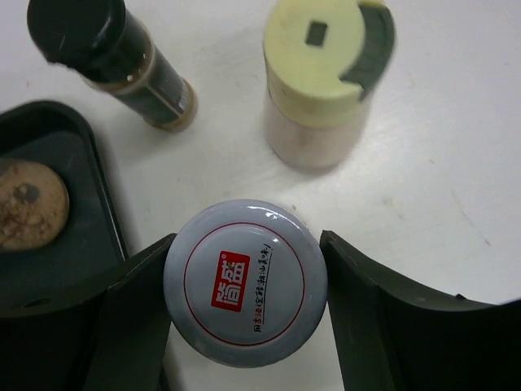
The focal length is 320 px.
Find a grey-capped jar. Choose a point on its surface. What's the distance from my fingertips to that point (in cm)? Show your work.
Where the fingertips would meet: pixel (251, 240), depth ≈ 14.9 cm
Grey-capped jar: pixel (245, 296), depth ≈ 11.5 cm
Ahead = object depth - fingertip depth = 11.5 - 14.9 = -3.4 cm
Right of the fingertips ≈ -0.1 cm
Down from the fingertips ≈ 1.6 cm
Distance = sqrt(ahead^2 + right^2 + down^2) = sqrt((-3.4)^2 + (-0.1)^2 + 1.6^2) = 3.8 cm
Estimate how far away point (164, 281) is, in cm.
11.5
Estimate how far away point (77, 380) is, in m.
0.067
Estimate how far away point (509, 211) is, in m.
0.203
